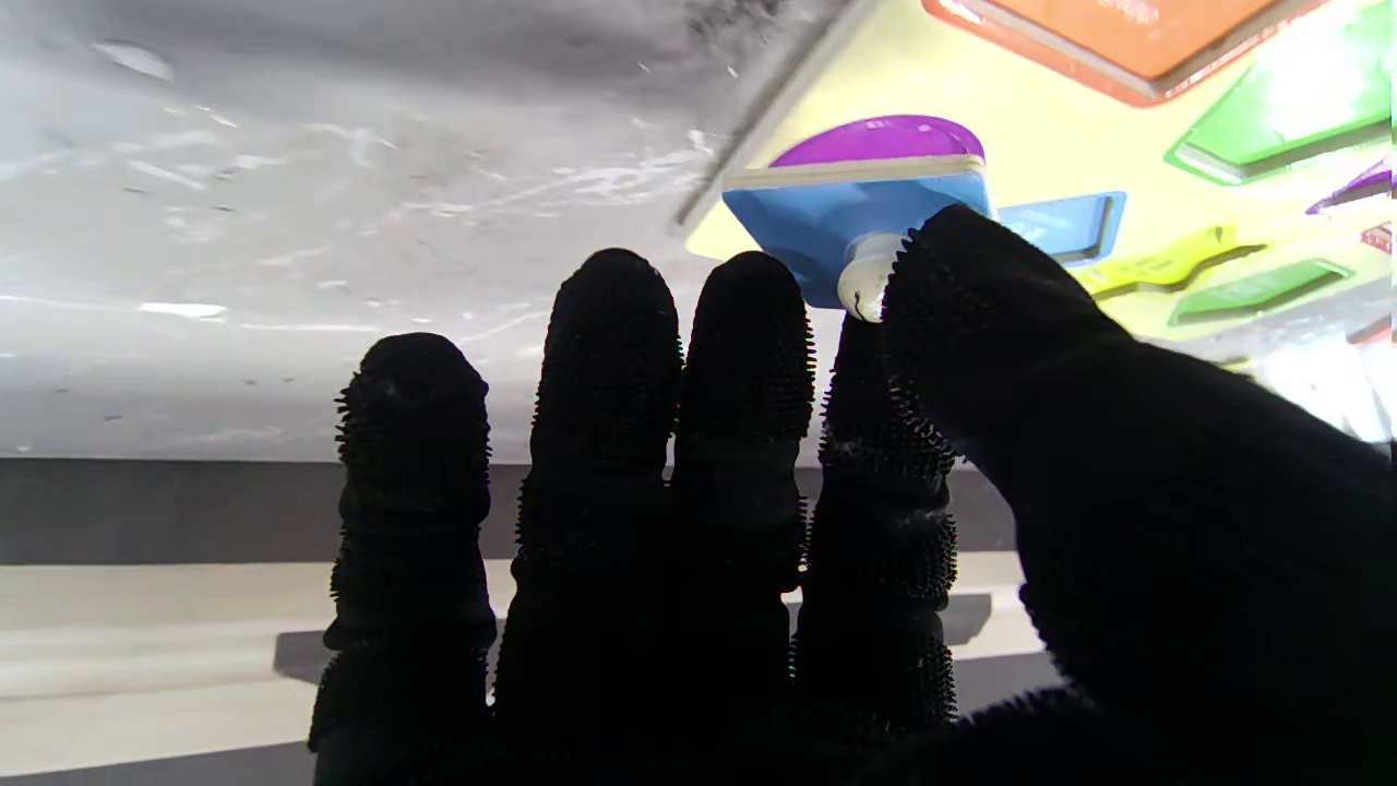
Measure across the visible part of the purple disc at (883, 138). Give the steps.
Physical size: about 3.3 cm
Endpoints: (801, 142), (974, 134)
Apparent size = sqrt((974 - 801)^2 + (142 - 134)^2) = 173 px
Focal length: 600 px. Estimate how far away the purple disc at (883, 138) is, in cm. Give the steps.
Distance = focal length * physical size / apparent size = 600 * 3.3 / 173 = 11.4 cm
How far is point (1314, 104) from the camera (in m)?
0.112
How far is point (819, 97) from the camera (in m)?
0.101
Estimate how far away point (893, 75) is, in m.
0.097
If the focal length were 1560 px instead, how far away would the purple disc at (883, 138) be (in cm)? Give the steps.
Distance = focal length * physical size / apparent size = 1560 * 3.3 / 173 = 29.8 cm
